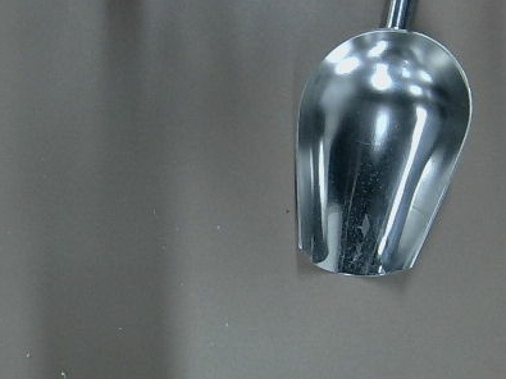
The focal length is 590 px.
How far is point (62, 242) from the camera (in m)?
0.392
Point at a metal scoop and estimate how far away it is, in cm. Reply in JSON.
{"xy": [383, 122], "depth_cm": 34.7}
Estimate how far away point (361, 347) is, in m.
0.376
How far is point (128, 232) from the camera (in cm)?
38.8
